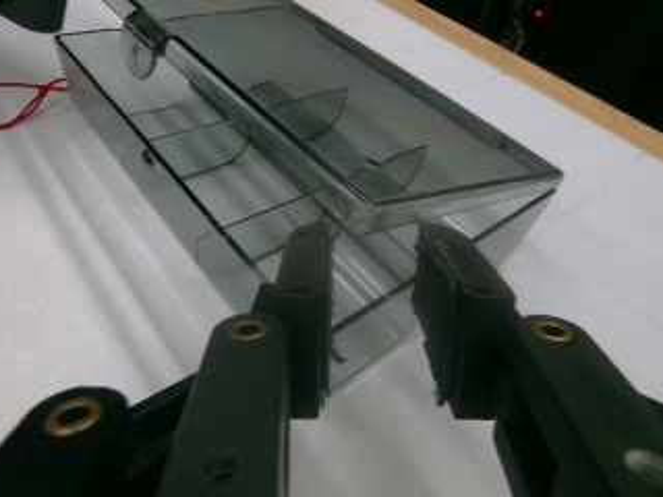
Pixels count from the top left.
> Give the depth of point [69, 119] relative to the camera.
Point [69, 119] appears at a camera distance of 0.226 m.
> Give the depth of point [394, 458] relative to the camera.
Point [394, 458] appears at a camera distance of 0.138 m.
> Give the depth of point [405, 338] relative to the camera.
Point [405, 338] appears at a camera distance of 0.168 m.
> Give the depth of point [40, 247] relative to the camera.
Point [40, 247] appears at a camera distance of 0.170 m.
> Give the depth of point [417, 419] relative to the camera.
Point [417, 419] appears at a camera distance of 0.148 m.
